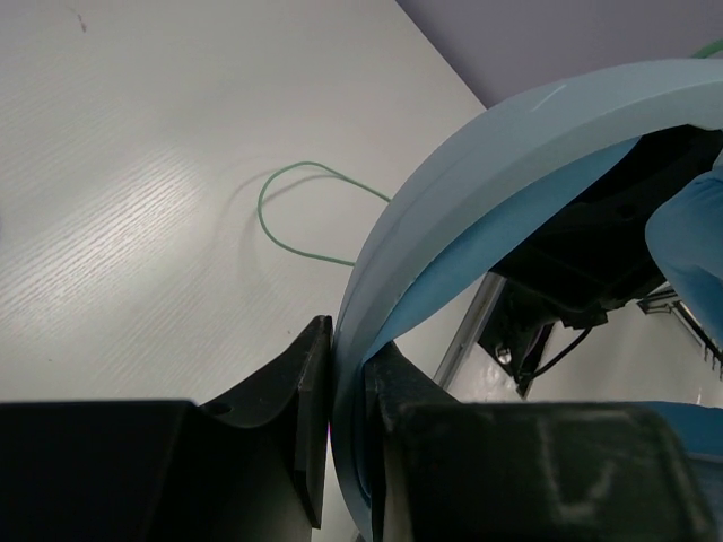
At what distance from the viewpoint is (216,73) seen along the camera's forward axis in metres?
0.47

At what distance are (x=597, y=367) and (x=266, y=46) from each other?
25.99 inches

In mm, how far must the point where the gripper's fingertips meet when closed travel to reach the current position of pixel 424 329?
387

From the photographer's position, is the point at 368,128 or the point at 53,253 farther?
the point at 368,128

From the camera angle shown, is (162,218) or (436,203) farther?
(162,218)

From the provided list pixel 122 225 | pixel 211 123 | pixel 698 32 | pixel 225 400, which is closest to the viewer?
pixel 225 400

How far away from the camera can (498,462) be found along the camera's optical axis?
0.03 m

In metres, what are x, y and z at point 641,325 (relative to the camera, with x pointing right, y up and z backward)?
(0.510, -0.089, -0.808)

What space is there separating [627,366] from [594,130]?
2.582 ft

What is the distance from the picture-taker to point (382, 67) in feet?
2.06

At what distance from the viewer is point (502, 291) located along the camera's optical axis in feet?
1.97

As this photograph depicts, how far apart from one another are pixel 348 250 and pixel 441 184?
406mm

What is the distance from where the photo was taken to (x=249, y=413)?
0.229 ft

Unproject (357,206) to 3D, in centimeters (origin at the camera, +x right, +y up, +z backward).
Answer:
(-0.9, 8.5, -52.6)

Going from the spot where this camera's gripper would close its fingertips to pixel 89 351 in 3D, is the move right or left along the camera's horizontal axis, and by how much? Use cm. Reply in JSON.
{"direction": "left", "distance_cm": 20.6}

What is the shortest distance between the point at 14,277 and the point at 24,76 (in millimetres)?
178

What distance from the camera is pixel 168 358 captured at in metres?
0.37

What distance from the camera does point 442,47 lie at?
0.73m

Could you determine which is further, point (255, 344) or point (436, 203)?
point (255, 344)

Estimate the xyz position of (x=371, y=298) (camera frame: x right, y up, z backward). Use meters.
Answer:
(0.001, -0.005, -0.101)

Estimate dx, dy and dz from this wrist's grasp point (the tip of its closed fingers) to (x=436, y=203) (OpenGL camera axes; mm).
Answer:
(21, 32, 55)

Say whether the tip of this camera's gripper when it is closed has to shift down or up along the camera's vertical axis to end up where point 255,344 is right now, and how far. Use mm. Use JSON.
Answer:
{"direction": "down", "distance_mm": 47}

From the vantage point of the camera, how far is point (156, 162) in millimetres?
411

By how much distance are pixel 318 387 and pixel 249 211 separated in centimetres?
37.5

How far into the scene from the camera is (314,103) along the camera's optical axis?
0.54 metres

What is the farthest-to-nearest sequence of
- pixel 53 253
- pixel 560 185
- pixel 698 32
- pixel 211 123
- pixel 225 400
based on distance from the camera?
1. pixel 698 32
2. pixel 211 123
3. pixel 53 253
4. pixel 560 185
5. pixel 225 400
